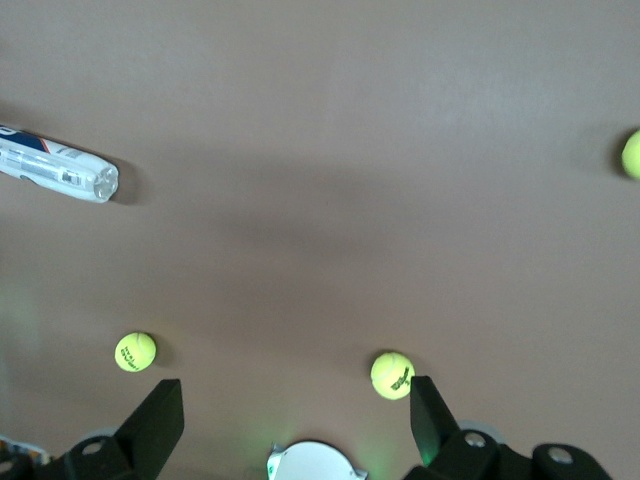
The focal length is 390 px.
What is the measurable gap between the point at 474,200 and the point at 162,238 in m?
0.51

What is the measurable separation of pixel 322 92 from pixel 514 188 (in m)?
0.30

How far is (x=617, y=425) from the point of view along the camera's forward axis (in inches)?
23.30

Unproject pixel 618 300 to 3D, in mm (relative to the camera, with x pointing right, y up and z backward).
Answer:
(419, -83, -542)

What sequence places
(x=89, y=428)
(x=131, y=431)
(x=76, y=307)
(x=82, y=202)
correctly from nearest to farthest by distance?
(x=131, y=431)
(x=82, y=202)
(x=76, y=307)
(x=89, y=428)

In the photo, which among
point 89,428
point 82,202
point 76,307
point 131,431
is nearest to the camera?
point 131,431

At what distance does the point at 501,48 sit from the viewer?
489mm

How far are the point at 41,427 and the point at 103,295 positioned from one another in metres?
0.41

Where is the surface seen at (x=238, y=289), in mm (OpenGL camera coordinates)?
(-144, -82, -666)

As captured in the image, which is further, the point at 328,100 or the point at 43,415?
the point at 43,415

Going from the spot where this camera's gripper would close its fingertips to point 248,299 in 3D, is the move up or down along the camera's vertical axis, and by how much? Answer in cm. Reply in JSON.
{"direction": "down", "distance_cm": 4.0}

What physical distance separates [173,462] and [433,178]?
2.555ft

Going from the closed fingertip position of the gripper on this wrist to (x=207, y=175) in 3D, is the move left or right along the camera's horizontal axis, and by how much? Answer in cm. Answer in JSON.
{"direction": "left", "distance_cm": 17.3}

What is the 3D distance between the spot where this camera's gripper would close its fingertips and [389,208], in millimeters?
439

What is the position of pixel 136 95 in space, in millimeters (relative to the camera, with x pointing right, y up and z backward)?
(-295, 232, -609)

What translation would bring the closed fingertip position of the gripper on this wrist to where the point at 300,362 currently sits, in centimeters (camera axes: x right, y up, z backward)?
(-2.7, -15.3, -51.6)

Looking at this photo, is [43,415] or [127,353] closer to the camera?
[127,353]

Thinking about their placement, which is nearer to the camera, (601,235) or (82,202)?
(601,235)

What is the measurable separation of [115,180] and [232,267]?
241 millimetres

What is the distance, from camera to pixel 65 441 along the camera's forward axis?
86.8cm

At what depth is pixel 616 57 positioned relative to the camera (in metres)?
0.47

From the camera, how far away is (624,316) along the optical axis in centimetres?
54.6

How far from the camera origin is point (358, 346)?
2.125 ft

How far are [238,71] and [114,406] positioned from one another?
716 mm

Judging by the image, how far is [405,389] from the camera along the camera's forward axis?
0.58 meters

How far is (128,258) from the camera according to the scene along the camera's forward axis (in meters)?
0.70

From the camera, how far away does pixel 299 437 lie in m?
0.72
